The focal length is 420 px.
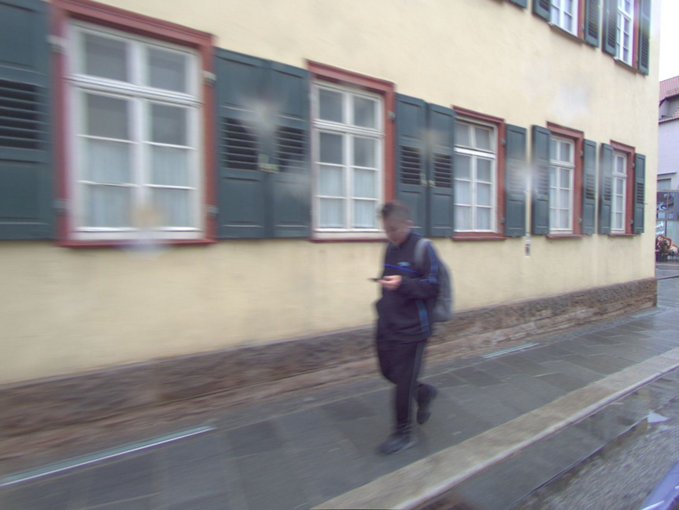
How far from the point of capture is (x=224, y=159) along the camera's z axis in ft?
11.4

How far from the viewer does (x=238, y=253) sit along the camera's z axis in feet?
11.9

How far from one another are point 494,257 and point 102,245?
179 inches

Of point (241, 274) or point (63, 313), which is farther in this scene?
point (241, 274)

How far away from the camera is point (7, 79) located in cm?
272

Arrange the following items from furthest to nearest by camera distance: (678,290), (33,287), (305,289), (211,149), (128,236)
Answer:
(678,290) > (305,289) > (211,149) > (128,236) > (33,287)

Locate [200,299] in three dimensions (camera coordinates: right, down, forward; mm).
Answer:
(-1113, 347, 3445)

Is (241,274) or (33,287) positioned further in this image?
(241,274)

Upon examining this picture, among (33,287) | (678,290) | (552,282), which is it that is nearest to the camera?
(33,287)

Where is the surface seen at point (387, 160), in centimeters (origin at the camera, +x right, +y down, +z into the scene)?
(53, -99, 455)

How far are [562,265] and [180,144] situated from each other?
19.2 feet

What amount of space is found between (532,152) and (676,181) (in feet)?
122

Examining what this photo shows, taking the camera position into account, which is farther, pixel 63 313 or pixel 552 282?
pixel 552 282

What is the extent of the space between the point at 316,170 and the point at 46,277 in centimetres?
234

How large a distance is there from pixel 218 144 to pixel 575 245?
19.5ft

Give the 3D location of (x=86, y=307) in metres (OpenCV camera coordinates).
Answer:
(-1.75, 0.35, 2.99)

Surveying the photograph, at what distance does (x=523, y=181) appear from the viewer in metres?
5.82

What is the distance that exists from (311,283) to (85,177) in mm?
1983

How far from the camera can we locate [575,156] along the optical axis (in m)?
6.90

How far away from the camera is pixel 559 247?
6507 mm

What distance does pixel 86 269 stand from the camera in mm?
3006

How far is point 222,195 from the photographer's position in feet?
11.4

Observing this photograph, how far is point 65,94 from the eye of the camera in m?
2.94
